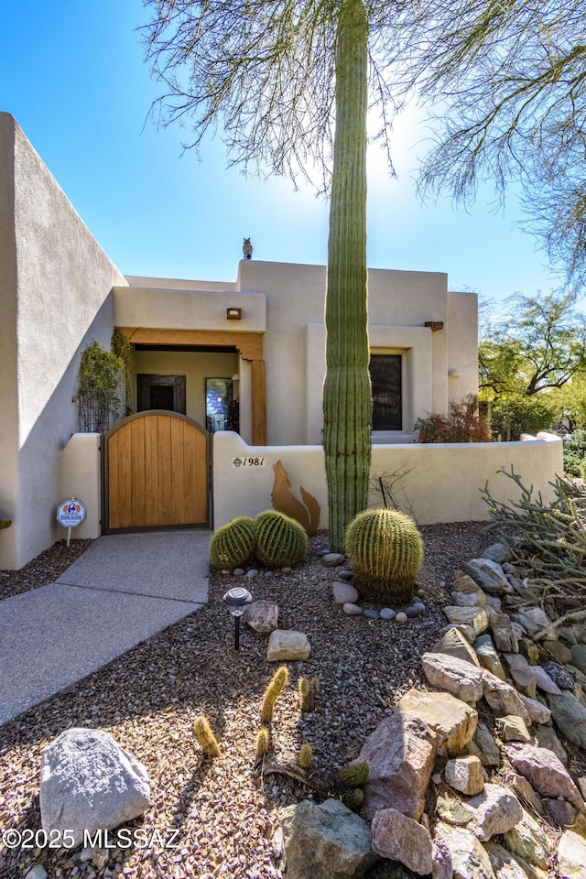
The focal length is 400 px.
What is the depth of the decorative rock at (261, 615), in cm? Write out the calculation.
Edges: (244, 616), (278, 616)
Real size ≈ 30.4 cm
Size in the image = 278 - 244 = 34 px
Distance = focal length · real size / size in the image = 400 · 30.4 / 34 = 357.6 cm
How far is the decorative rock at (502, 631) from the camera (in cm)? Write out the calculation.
Edges: (498, 613), (510, 653)
Real size ≈ 39.3 cm
Size in the image = √((510 - 498)² + (653 - 613)²) = 42 px
Distance = focal length · real size / size in the image = 400 · 39.3 / 42 = 374.3 cm
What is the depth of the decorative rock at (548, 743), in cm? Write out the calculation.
Edges: (540, 725), (564, 766)
Real size ≈ 36.1 cm
Size in the image = √((564 - 540)² + (766 - 725)²) = 48 px
Distance = focal length · real size / size in the image = 400 · 36.1 / 48 = 300.8 cm
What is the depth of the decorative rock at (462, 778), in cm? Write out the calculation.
Edges: (470, 755), (470, 796)
Real size ≈ 23.0 cm
Size in the image = 796 - 755 = 41 px
Distance = focal length · real size / size in the image = 400 · 23.0 / 41 = 224.4 cm
